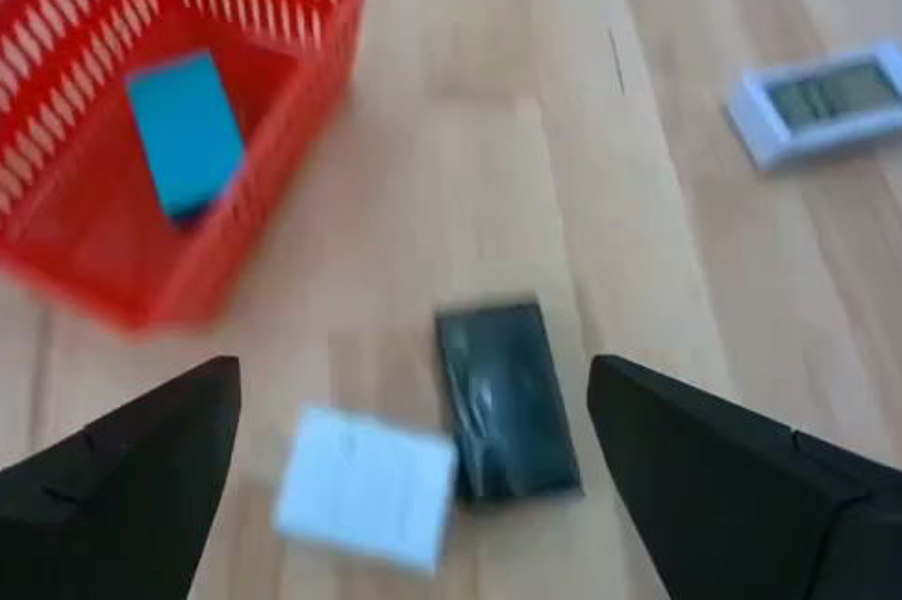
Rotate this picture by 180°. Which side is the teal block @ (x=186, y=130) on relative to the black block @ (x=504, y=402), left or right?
Right.
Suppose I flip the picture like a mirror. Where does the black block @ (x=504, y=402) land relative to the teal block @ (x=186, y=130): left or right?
Left.
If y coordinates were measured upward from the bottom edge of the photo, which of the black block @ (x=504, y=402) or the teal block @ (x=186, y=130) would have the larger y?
The teal block.
